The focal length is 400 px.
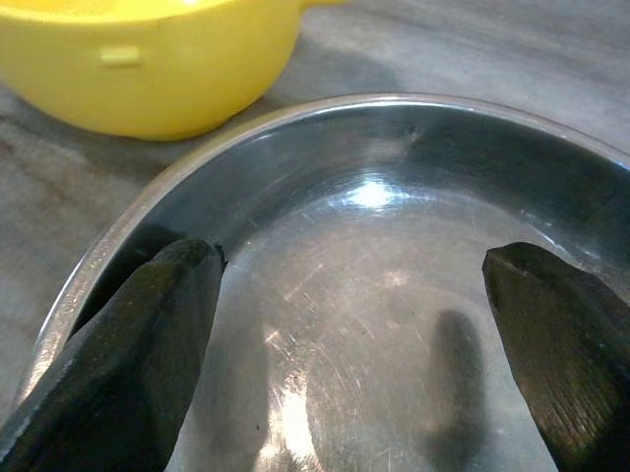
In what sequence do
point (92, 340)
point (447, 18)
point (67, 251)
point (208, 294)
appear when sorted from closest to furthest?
point (92, 340) → point (208, 294) → point (67, 251) → point (447, 18)

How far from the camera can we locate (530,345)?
0.078 metres

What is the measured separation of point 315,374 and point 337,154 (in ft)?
0.209

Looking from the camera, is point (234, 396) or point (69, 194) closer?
point (234, 396)

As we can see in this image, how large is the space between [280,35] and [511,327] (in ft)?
0.367

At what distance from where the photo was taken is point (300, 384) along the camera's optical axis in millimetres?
102

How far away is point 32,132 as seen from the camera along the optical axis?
14.3cm

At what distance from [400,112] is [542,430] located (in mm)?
86

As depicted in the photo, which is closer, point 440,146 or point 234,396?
point 234,396

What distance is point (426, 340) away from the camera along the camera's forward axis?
10.9 cm

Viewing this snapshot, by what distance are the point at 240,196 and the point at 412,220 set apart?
0.056 meters

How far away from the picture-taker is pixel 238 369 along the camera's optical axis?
103mm

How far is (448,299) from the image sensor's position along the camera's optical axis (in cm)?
11.6

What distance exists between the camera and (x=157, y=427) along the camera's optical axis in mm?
64

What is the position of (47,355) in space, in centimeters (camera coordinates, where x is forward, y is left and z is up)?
(7.1, 4.8, -2.3)

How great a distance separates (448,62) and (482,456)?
0.156 m

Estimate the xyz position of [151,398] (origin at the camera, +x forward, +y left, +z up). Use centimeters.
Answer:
(6.2, 2.6, -2.7)

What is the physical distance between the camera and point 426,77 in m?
0.172

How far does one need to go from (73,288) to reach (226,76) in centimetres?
7.7

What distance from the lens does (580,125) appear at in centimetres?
15.8

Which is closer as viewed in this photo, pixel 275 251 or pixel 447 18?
pixel 275 251

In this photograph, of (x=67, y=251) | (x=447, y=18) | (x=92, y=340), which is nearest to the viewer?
(x=92, y=340)

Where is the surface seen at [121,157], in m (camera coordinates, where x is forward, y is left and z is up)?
(0.138, 0.068, 0.025)
